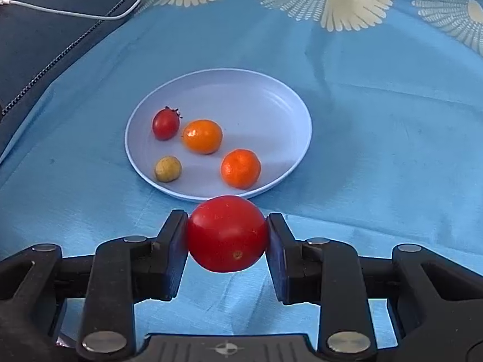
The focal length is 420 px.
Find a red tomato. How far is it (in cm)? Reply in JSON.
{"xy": [227, 232], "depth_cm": 12.2}
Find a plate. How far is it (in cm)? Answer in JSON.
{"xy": [258, 112], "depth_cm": 46.2}
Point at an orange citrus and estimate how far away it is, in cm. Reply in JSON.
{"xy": [203, 136], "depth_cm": 41.1}
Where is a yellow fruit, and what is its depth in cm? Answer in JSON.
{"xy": [169, 167], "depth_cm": 39.2}
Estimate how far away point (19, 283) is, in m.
0.079
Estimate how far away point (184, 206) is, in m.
0.379
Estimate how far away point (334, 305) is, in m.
0.069
